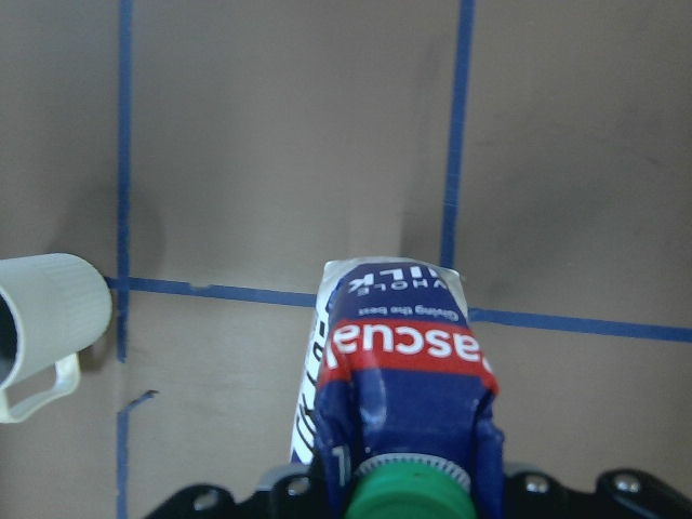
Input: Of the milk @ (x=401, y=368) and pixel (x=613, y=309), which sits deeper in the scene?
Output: Pixel (x=613, y=309) lies farther out.
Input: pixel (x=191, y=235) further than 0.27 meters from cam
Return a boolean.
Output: true
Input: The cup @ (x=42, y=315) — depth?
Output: The cup @ (x=42, y=315) sits about 0.311 meters away.
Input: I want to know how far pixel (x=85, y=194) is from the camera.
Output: I'd estimate 0.381 meters.
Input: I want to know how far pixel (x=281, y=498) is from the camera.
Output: I'd say 0.108 meters.
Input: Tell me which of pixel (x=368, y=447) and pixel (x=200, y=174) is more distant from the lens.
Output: I think pixel (x=200, y=174).
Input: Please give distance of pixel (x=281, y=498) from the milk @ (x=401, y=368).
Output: They're about 0.043 meters apart.
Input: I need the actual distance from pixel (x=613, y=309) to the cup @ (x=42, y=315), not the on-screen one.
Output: Approximately 0.372 meters.
